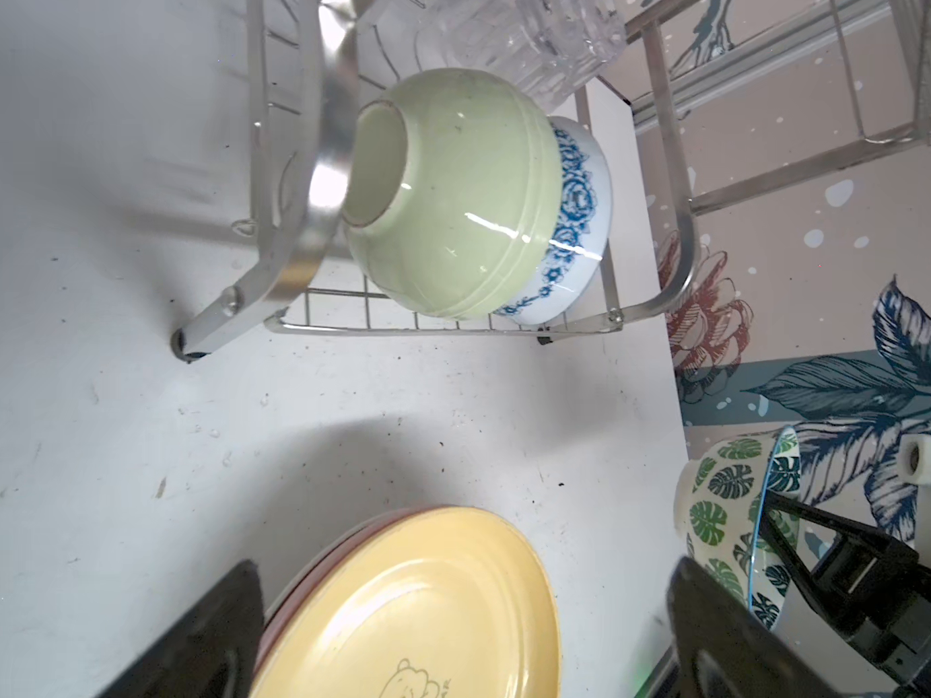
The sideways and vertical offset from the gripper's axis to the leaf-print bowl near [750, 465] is 7 in right and 4 in down.
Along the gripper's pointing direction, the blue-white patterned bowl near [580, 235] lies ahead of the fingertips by 6 in.
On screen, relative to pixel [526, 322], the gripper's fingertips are lower.
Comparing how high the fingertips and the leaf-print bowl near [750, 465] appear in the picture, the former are lower.
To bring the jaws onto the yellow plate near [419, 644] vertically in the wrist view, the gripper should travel 7 in down.
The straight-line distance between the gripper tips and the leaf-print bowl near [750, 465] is 10 in.
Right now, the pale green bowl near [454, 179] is 5 in from the gripper tips.
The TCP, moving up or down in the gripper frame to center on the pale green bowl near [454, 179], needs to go 2 in up.
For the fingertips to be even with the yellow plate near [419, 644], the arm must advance 3 in.
